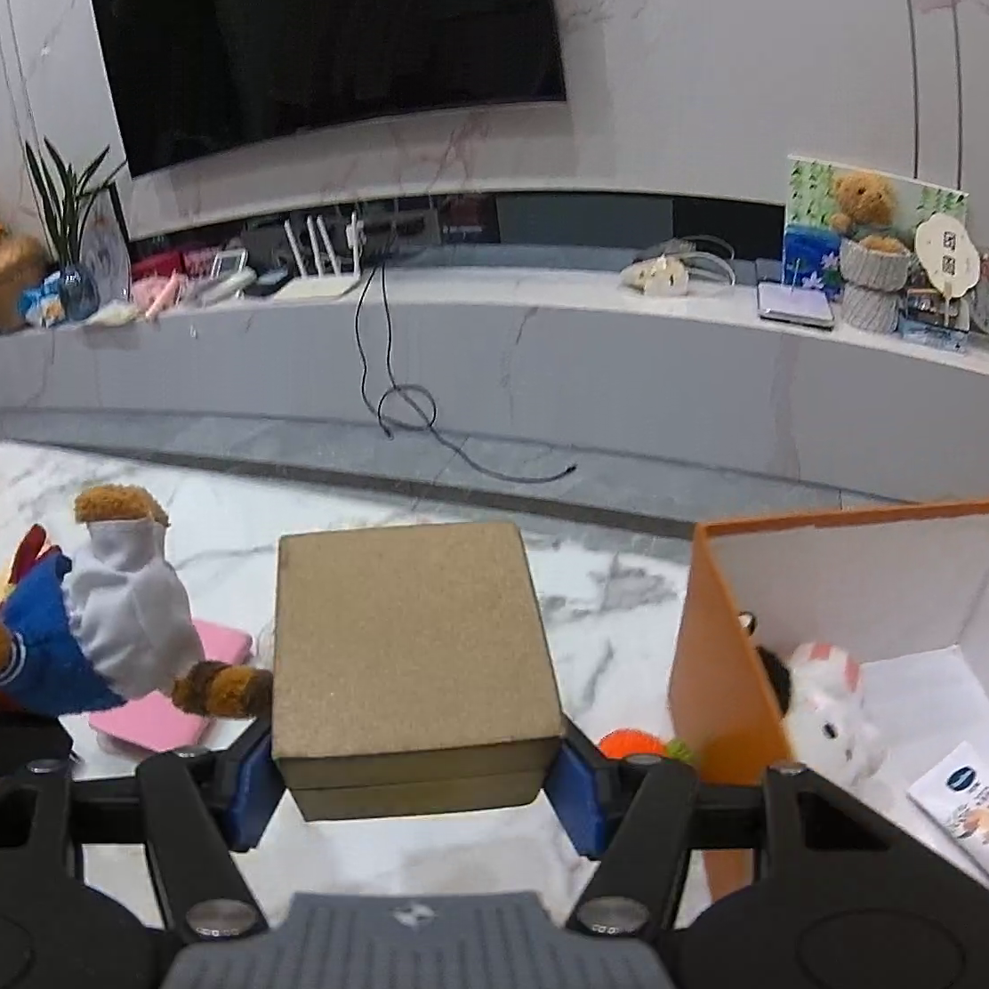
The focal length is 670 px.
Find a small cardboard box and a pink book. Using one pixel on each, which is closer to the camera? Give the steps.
Small cardboard box: pixel (418, 695), depth ≈ 11.8 cm
Pink book: pixel (151, 723), depth ≈ 35.9 cm
Depths: 11.8 < 35.9
Closer: small cardboard box
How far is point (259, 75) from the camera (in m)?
1.204
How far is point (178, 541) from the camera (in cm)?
54.4
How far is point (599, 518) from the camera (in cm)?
116.0
